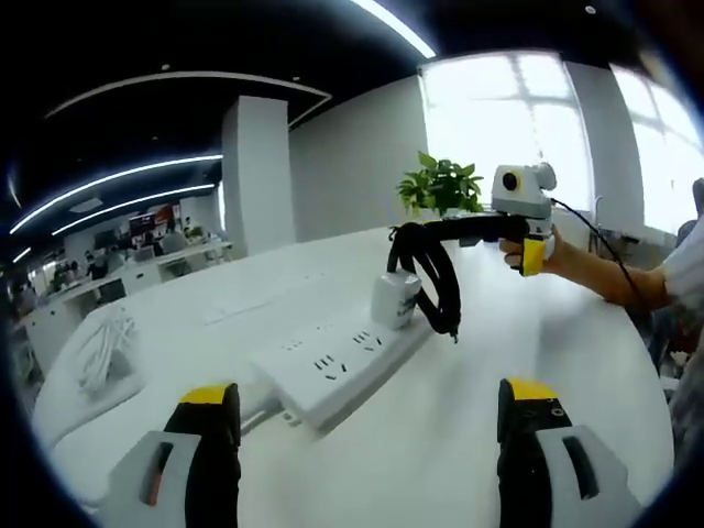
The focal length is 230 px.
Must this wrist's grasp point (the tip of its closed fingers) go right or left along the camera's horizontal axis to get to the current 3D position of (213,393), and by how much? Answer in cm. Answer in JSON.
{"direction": "left", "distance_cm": 6.4}

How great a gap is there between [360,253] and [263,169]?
2311 millimetres

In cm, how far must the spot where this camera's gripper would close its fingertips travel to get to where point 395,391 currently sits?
6.6

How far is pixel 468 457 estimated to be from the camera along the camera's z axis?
100 mm

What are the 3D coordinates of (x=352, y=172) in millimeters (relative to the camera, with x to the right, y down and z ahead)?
(-134, -1343, 2748)

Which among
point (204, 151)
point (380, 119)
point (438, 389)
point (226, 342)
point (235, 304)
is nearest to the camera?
point (438, 389)

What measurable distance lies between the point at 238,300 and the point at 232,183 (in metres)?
2.555

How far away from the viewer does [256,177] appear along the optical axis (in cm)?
229.7

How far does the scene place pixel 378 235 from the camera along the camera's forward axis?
1.083 metres

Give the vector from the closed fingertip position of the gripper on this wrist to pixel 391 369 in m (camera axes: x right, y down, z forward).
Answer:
(0.027, 0.030, 0.069)

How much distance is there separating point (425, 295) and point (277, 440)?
0.581 feet

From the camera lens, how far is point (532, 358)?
6.77 inches

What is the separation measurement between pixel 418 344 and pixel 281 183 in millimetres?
2824

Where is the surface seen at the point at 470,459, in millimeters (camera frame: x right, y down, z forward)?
(65, 109, 97)

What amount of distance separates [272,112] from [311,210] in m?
1.619

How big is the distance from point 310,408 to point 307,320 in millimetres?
181

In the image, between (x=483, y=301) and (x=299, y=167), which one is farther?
(x=299, y=167)

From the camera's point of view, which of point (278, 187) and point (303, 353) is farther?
point (278, 187)

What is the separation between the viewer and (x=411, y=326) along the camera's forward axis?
225 mm

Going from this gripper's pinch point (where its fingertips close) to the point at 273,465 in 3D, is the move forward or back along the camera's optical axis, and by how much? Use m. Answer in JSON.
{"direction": "back", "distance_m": 0.022}

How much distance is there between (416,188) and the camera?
36.74 inches

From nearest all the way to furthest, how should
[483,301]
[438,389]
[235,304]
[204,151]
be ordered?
[438,389]
[483,301]
[235,304]
[204,151]

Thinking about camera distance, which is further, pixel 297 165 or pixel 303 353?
pixel 297 165

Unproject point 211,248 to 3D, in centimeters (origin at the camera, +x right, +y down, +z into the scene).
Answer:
(-163.9, -32.3, 212.7)

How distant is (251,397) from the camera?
16.2 cm

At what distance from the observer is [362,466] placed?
4.13 inches

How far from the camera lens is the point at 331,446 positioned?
0.122 meters
